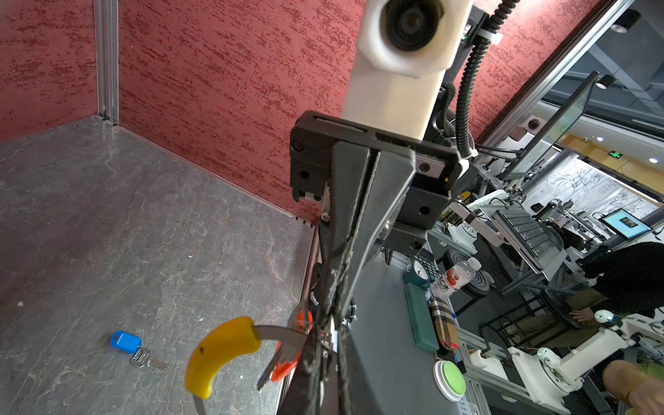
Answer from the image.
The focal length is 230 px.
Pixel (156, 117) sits 73 cm from the camera.
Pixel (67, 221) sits 45 cm from the camera.
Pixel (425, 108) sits 12 cm from the camera.
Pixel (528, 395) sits 73 cm from the camera.
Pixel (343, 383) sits 7 cm from the camera.
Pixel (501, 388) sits 71 cm from the camera.
